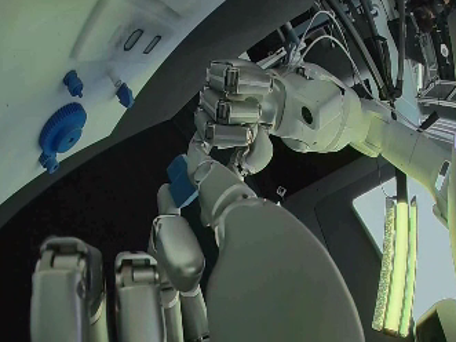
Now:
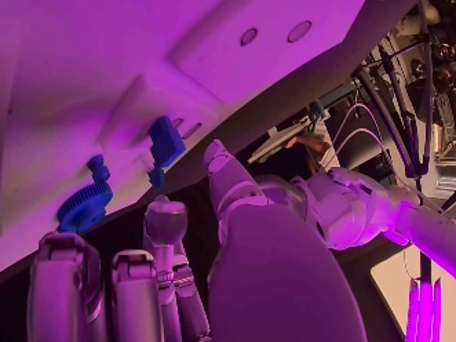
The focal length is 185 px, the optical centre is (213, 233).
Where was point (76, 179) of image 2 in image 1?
[54, 97]
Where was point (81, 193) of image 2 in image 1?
[59, 113]
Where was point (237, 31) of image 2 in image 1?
out of view
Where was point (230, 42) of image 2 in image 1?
out of view
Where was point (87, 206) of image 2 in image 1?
[64, 126]
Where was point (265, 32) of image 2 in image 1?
out of view
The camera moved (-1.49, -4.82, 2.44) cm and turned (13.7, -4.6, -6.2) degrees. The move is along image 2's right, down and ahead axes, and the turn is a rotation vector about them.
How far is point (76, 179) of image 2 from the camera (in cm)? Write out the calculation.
Same point in image 1: (54, 97)
Lens distortion: too large to triangulate
Depth ≈ 12.5 cm
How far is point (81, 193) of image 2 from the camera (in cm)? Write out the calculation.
Same point in image 1: (59, 113)
Lens distortion: too large to triangulate
Depth ≈ 14.4 cm
